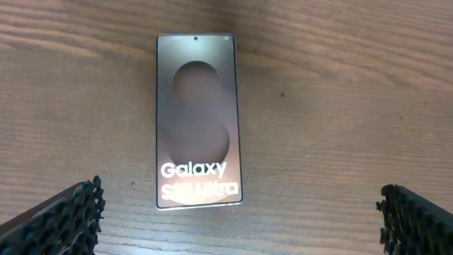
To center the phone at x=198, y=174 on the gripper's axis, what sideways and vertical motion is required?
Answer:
Left by 44 millimetres, down by 107 millimetres.
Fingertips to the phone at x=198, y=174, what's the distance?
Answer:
About 179 millimetres.
